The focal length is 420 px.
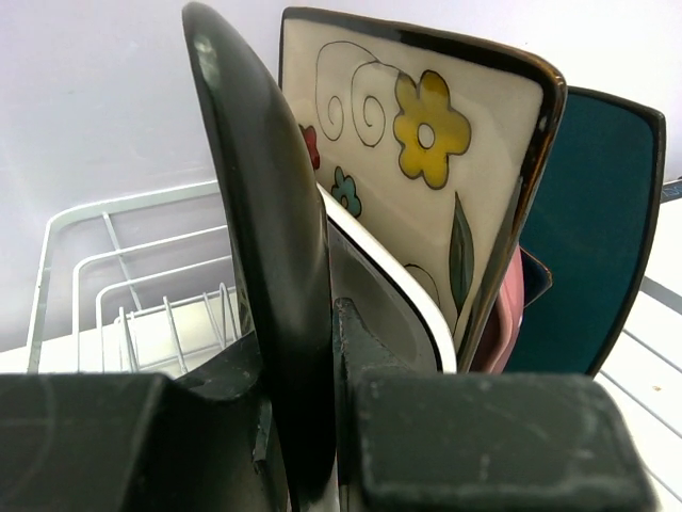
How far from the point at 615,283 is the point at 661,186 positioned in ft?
0.154

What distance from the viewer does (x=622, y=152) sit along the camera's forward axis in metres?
0.190

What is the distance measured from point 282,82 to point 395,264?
0.201 m

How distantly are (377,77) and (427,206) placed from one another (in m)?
0.064

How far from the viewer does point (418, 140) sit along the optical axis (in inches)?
6.75

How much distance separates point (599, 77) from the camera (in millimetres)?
427

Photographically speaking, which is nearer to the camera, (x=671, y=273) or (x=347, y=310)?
(x=347, y=310)

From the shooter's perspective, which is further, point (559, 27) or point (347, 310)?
point (559, 27)

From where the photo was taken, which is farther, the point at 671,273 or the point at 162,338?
the point at 671,273

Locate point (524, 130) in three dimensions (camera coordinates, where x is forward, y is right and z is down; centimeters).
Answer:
(11.8, 5.5, -3.7)

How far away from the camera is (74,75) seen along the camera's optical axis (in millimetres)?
249

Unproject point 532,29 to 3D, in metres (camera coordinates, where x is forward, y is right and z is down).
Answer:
(0.361, 0.174, -0.201)

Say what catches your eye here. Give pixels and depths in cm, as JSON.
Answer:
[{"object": "floral plate", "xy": [426, 160], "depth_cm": 16.8}]

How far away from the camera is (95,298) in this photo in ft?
1.069

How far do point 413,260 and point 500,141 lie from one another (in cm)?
6.6

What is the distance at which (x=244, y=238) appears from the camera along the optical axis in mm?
66

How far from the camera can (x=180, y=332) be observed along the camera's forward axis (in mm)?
331

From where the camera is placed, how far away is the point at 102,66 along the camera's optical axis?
253mm
